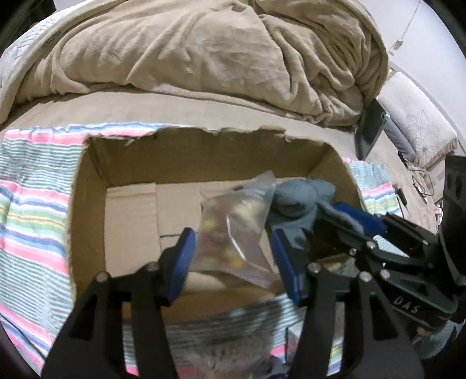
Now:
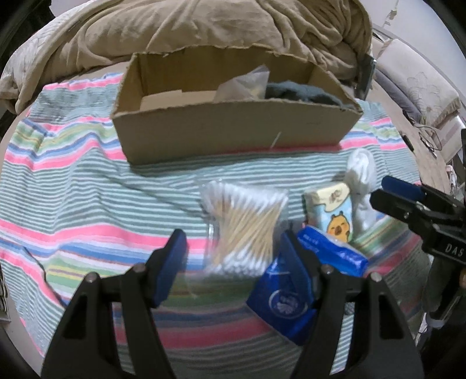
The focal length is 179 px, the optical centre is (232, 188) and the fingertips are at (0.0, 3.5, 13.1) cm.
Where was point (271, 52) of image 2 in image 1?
[281, 136]
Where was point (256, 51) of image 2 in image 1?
[262, 135]
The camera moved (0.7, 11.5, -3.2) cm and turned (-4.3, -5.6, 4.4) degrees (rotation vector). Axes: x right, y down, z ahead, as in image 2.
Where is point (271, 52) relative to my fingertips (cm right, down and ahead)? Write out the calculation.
In image 1: (281, 136)
Lens distortion: too large to triangulate
Depth by eye ~ 18.4 cm
Right of the camera ~ 5.2 cm
Down from the camera ~ -18.1 cm
Offset = (right, down, depth) - fingertips = (5.2, -18.1, 18.4) - (0.0, 3.5, 13.1) = (5.2, -21.6, 5.3) cm
Would the fingertips close on that exact spot? no
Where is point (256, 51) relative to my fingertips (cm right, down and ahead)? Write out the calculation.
In image 1: (262, 135)
Lens distortion: too large to triangulate
Depth by eye ~ 18.0 cm
Right of the camera ~ 3.1 cm
Down from the camera ~ -17.7 cm
Offset = (right, down, depth) - fingertips = (3.1, -17.7, 18.0) - (0.0, 3.5, 13.1) = (3.1, -21.2, 4.9) cm
Would the fingertips close on that exact spot? no
